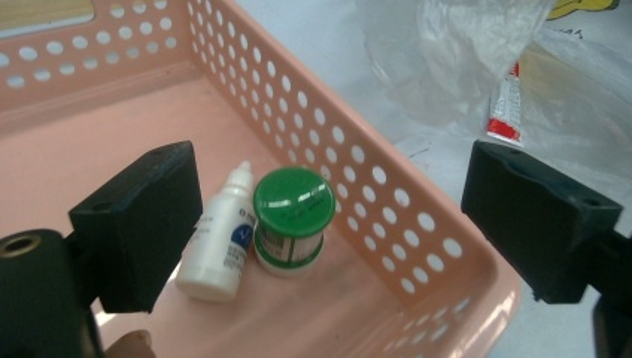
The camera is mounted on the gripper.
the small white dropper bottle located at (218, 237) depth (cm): 16.3
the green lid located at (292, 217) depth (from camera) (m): 0.150
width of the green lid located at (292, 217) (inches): 1.5
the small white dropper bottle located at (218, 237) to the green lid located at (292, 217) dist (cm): 4.2
